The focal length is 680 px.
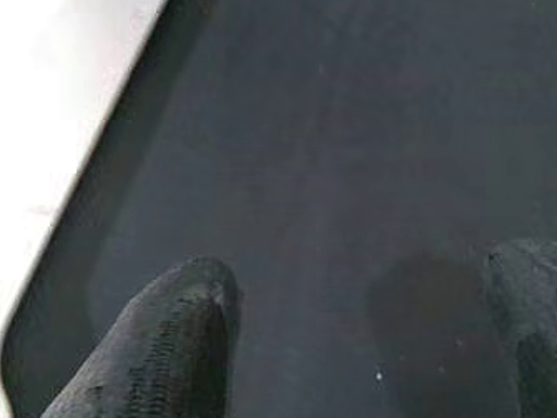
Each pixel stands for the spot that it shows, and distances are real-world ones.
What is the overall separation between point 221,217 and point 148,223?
0.075ft

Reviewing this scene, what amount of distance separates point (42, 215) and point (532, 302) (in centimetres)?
15.1

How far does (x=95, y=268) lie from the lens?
20.0 cm

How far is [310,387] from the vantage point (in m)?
0.17

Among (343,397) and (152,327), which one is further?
(343,397)

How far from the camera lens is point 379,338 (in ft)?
0.54

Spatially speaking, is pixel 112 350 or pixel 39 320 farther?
pixel 39 320

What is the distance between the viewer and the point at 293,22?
0.707 ft

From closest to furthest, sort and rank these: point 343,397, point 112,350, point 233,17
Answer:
1. point 112,350
2. point 343,397
3. point 233,17

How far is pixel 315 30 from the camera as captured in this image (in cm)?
21.1

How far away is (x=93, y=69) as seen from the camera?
0.697ft

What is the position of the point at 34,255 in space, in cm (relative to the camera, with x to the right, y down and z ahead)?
(-6.6, 1.3, 18.8)

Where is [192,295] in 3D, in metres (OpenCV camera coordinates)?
(-0.011, 0.011, 0.086)

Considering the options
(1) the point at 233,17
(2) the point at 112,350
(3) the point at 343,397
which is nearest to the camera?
(2) the point at 112,350

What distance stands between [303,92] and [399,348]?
0.08 meters

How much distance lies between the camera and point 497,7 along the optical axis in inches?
7.58

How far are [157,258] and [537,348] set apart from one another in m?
0.14

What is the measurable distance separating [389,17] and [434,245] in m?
0.08

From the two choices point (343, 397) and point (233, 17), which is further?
point (233, 17)

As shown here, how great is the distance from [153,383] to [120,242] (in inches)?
5.32

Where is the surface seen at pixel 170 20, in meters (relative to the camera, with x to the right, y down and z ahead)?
(-0.036, -0.063, 0.232)

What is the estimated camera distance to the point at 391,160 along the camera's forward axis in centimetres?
18.4

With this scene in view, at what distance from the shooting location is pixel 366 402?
0.519 feet
